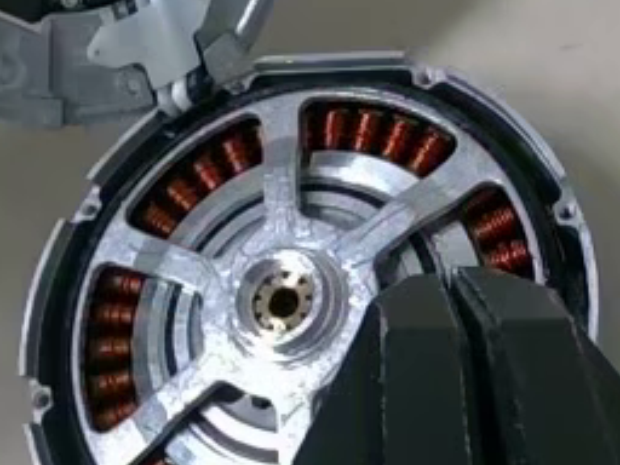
Input: From where the camera is, is the spoked rotor at (306, 325) the more distant one compared to pixel (347, 107)? Answer yes or no.
Output: No.
Input: How far away does pixel (488, 8) sit from the point where this was shot? Measure in cm. No need to be exact.
Output: 21 cm.
Input: distance from camera to pixel (391, 197)? Measure in cm. No need to be exact.
Output: 16 cm.
Input: Which lies at the greater depth: pixel (395, 197) or pixel (449, 432)?
Output: Pixel (395, 197).
Input: How far is pixel (395, 197) away from the spoked rotor at (306, 325)? Measure in cm. No need to be exact.
Output: 3 cm.
Input: How far apart, point to point, are pixel (534, 333) and pixel (347, 107)? Measure in cm. No need to be exact.
Output: 10 cm.
